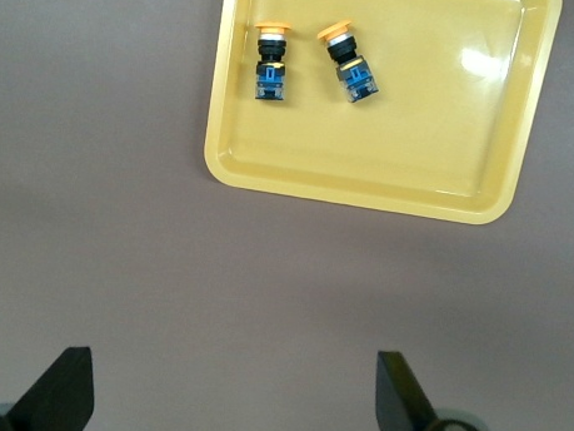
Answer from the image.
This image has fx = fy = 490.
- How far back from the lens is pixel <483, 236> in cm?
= 55.8
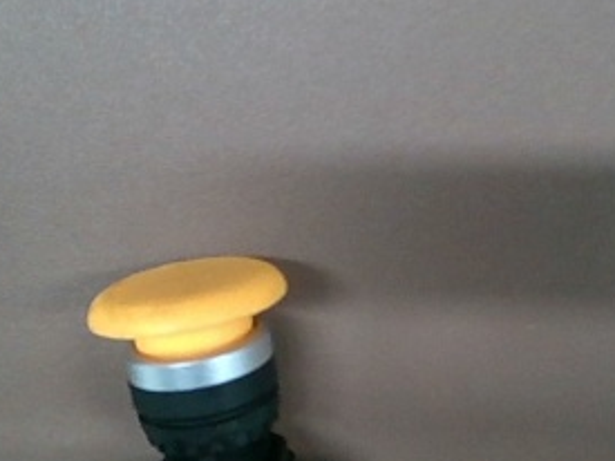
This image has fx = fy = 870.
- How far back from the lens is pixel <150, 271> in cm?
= 18.1
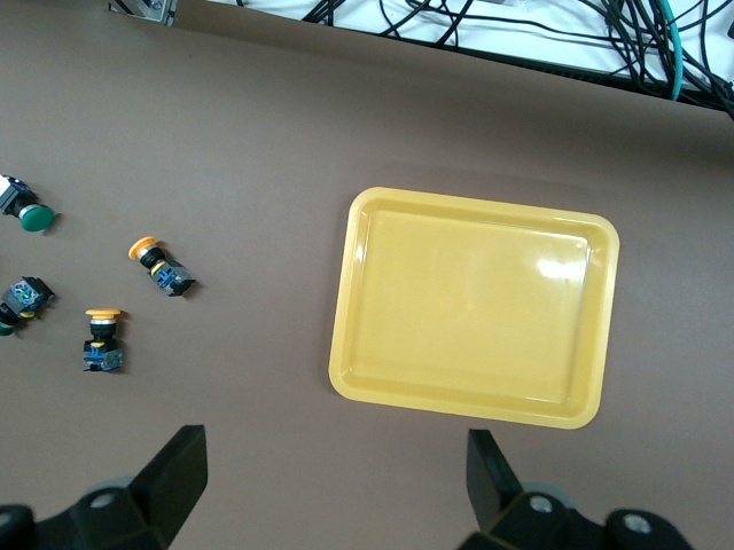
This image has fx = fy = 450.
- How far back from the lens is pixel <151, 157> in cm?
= 58.9
